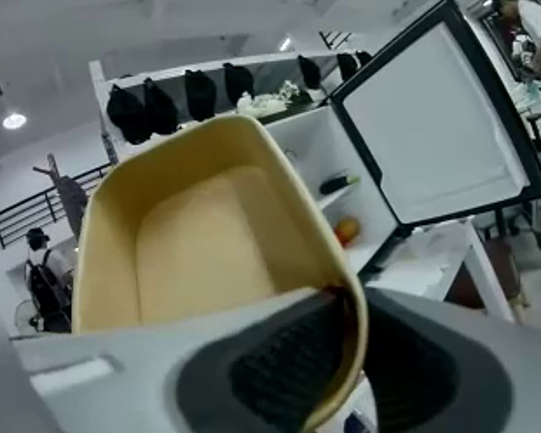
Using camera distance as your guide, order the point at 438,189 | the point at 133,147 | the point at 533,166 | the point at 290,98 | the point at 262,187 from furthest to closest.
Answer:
the point at 133,147 → the point at 290,98 → the point at 438,189 → the point at 533,166 → the point at 262,187

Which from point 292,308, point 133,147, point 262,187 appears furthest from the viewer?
point 133,147

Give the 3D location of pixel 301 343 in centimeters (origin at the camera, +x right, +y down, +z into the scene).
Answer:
(0.9, 4.3, 9.0)

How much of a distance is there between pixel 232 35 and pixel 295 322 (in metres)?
2.772

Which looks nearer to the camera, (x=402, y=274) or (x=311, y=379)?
(x=311, y=379)

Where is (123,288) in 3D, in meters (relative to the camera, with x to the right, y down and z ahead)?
(-0.094, 0.047, 0.171)

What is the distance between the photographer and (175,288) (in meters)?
0.172

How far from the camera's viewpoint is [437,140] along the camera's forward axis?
18.80 inches

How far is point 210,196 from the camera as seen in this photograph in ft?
0.583

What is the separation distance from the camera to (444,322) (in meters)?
0.071

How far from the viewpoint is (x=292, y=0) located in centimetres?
226.4

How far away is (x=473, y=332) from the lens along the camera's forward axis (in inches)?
2.36

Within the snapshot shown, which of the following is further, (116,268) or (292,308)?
(116,268)

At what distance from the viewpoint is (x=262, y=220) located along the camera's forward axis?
0.531 ft

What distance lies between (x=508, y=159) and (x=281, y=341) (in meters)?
0.541

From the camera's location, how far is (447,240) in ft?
1.840

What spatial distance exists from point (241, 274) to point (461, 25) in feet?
1.729

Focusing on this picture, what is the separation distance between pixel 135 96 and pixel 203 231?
1134 millimetres

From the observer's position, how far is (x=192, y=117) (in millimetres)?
1229

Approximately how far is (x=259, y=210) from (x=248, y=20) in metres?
2.753

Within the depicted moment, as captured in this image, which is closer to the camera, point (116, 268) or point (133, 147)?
point (116, 268)

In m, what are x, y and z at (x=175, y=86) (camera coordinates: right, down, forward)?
(-0.500, -0.611, 1.229)

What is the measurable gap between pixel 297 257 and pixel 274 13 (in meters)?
2.979
